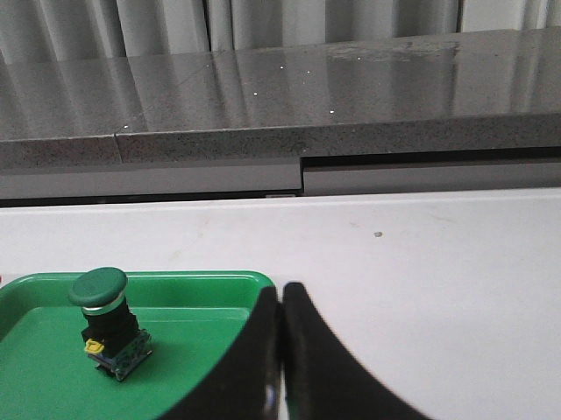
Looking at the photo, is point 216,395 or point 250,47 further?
point 250,47

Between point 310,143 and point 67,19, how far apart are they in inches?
37.38

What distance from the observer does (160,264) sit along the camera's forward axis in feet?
1.483

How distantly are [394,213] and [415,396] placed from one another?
0.244 m

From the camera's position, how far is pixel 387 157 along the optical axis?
0.538m

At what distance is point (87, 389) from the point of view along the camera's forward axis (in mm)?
315

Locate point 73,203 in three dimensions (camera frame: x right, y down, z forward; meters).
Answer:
(-0.283, 0.005, 0.602)

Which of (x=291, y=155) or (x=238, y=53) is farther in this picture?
(x=238, y=53)

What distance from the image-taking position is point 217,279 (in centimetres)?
37.9

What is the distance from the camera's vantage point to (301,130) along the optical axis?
1.657 ft

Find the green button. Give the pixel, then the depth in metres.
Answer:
[106, 321], 0.298 metres

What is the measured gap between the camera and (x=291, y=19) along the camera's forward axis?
112.6cm

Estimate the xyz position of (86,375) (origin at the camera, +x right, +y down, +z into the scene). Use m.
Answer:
(-0.143, 0.132, 0.326)

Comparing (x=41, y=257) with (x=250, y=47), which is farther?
(x=250, y=47)

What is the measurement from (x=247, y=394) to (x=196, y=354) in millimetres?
290

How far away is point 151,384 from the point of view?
0.314 metres

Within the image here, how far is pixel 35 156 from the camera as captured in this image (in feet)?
1.806

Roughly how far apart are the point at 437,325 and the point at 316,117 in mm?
285
